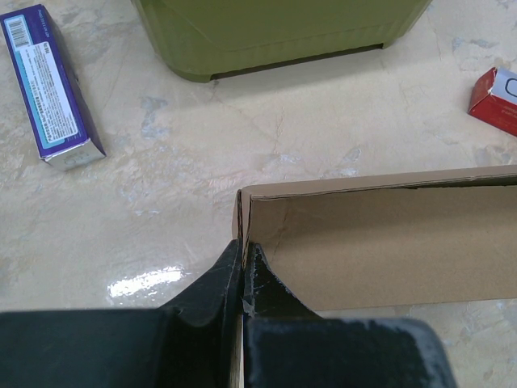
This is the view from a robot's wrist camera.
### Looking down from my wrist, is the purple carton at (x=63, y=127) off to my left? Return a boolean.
true

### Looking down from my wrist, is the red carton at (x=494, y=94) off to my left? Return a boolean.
false

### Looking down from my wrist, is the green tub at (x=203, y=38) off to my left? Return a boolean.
true

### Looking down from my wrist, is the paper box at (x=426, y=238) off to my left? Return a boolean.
false

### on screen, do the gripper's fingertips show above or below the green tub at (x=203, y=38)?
The gripper's fingertips appear below the green tub at (x=203, y=38) in the photo.

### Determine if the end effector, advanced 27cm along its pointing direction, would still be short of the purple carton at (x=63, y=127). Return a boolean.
false

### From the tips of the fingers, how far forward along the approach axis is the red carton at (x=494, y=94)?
Around 25.0cm forward.

